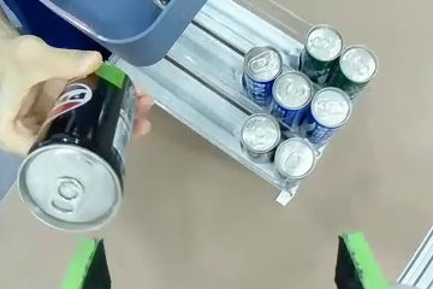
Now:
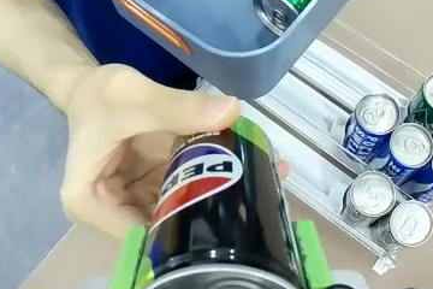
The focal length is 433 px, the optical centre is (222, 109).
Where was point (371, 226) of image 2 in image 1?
[271, 162]
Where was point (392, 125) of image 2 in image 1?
[276, 73]
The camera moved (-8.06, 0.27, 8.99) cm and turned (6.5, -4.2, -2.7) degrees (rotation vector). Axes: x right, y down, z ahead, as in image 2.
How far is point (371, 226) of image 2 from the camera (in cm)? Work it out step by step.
In image 1: (271, 162)
Lens distortion: too large to triangulate
Estimated depth ≈ 53.5 cm
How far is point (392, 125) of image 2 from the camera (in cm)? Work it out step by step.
In image 1: (276, 73)
Lens distortion: too large to triangulate
Estimated depth ≈ 46.4 cm
